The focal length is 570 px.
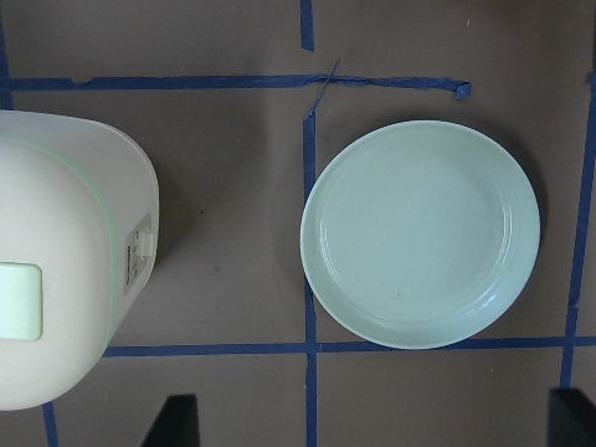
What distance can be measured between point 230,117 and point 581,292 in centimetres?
34.9

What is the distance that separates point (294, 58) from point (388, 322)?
241mm

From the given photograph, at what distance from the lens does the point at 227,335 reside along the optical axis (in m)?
0.531

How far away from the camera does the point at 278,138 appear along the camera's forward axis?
1.564ft

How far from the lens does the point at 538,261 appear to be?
19.76 inches

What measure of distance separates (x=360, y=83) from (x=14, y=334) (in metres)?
0.302

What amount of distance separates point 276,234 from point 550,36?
28.0 centimetres

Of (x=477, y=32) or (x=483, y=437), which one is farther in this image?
(x=483, y=437)

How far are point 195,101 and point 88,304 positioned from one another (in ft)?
0.663

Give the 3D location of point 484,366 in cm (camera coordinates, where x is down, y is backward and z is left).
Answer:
(13.4, -53.4, -17.4)

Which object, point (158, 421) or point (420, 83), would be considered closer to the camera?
point (158, 421)

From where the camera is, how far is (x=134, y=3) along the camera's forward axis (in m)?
0.448

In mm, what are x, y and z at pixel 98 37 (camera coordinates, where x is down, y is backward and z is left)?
(-147, -457, 158)

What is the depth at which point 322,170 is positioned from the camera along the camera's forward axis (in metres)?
0.484

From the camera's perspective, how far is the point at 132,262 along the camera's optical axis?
1.294ft

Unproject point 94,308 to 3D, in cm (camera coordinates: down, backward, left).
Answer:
(4.8, -33.9, 11.6)

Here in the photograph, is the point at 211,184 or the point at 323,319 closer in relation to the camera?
the point at 211,184

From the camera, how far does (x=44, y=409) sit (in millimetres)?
558

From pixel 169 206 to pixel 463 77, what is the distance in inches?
10.59

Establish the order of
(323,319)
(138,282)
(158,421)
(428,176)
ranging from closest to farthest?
(158,421) < (138,282) < (428,176) < (323,319)

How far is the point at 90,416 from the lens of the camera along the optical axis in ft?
1.834

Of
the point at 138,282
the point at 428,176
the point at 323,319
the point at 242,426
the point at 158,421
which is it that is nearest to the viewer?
the point at 158,421

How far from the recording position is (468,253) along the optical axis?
0.494 m
